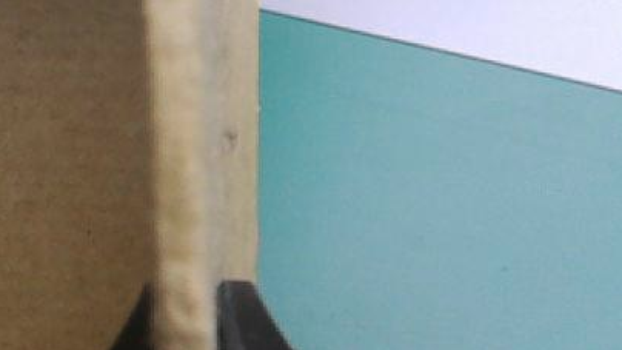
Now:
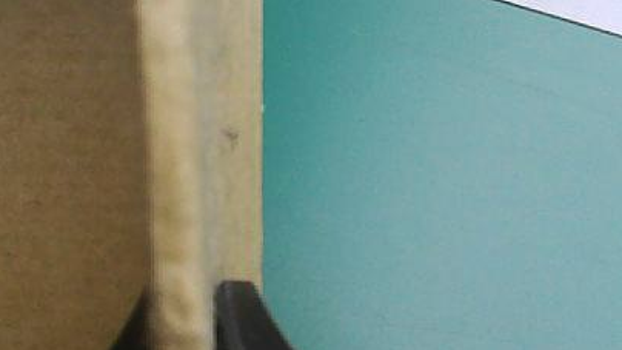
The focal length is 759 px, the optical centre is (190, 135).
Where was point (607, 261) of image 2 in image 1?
[435, 244]
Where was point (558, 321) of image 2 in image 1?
[396, 301]
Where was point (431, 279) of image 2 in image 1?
[288, 276]
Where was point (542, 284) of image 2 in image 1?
[382, 270]
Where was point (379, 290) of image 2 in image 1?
hidden
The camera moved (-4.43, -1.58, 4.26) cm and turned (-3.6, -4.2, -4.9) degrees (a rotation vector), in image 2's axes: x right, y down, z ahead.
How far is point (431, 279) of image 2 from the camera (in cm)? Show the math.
In image 1: (288, 276)
Lens distortion: small
Corrected for the turn = (288, 276) rotated by (3.6, 4.2, 4.9) degrees = (333, 239)
Parallax in x = 333 - 431 = -98 px
Pixels from centre = 333 - 190 = 143 px
Depth = (focal length * move right - pixels from centre * move ahead) / parallax = (759 * (-4.43) - 143 * 4.26) / (-98) = (-3362.37 - 609.18) / (-98) = -3971.55 / (-98) = 40.5 cm
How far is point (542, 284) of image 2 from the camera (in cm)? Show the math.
In image 1: (382, 270)
Lens distortion: small
Corrected for the turn = (382, 270) rotated by (3.6, 4.2, 4.9) degrees = (430, 242)
Parallax in x = 430 - 542 = -112 px
Pixels from centre = 430 - 190 = 240 px
Depth = (focal length * move right - pixels from centre * move ahead) / parallax = (759 * (-4.43) - 240 * 4.26) / (-112) = (-3362.37 - 1022.4) / (-112) = -4384.77 / (-112) = 39.1 cm
